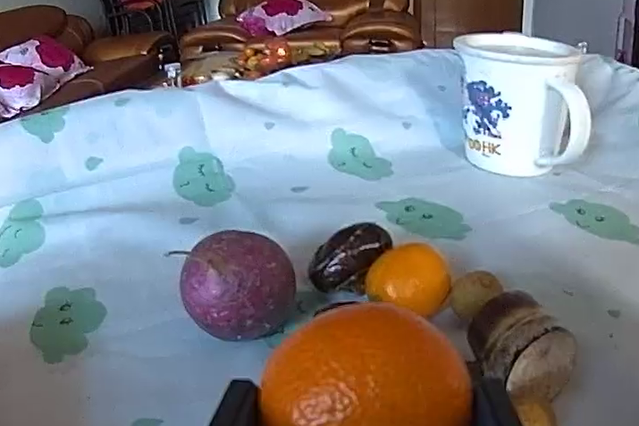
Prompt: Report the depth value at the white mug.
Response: Approx. 36.9cm.

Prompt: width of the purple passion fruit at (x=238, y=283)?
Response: Approx. 5.2cm.

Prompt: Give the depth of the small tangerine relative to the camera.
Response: Approx. 24.2cm.

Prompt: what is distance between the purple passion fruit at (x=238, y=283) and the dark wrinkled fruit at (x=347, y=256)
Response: Approx. 5.8cm.

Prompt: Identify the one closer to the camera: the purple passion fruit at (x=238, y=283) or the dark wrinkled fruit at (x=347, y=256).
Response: The purple passion fruit.

